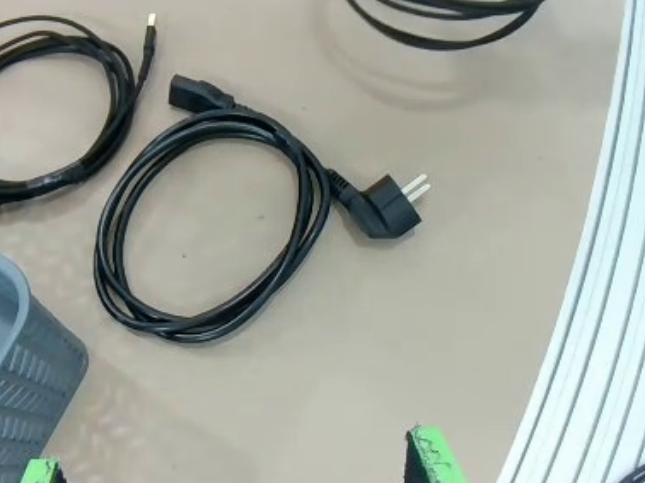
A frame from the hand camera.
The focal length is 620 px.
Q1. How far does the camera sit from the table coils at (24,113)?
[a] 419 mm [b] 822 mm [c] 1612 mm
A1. [a] 419 mm

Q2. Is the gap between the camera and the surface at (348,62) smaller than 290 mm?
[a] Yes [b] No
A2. [b] No

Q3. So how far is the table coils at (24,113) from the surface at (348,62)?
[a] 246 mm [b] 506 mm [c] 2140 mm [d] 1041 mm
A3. [a] 246 mm

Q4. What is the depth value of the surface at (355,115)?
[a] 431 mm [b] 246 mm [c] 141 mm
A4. [a] 431 mm

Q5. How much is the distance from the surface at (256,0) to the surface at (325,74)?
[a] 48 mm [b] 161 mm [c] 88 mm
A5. [c] 88 mm

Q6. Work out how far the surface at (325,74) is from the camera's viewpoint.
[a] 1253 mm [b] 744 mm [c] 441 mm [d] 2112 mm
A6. [c] 441 mm

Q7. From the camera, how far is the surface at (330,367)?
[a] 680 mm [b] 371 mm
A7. [b] 371 mm

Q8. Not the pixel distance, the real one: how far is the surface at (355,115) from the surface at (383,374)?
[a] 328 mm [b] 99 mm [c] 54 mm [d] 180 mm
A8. [d] 180 mm

